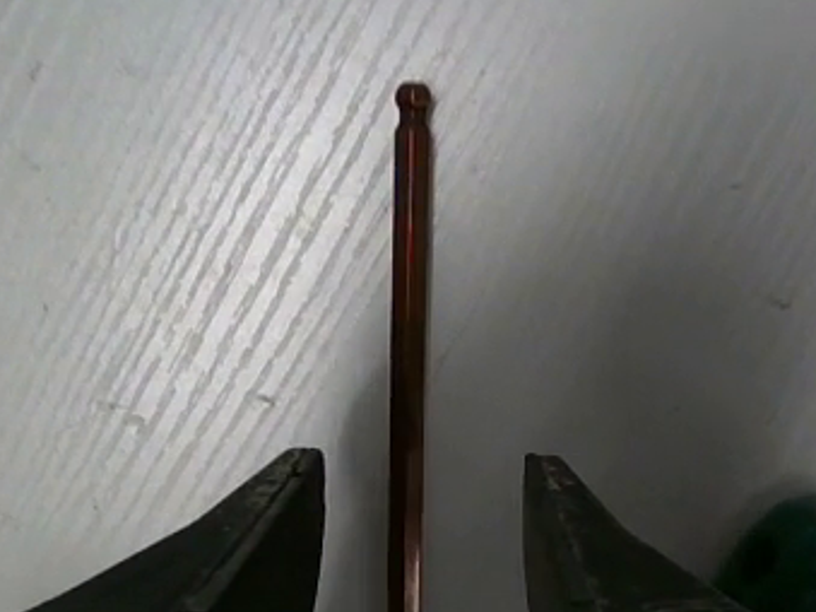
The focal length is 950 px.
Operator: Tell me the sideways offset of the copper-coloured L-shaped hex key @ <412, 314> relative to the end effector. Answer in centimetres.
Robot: left: 0.2
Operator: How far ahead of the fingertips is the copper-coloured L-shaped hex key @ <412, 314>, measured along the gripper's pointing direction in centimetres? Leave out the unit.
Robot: 3.0
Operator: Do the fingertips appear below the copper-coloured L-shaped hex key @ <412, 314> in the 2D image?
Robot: yes
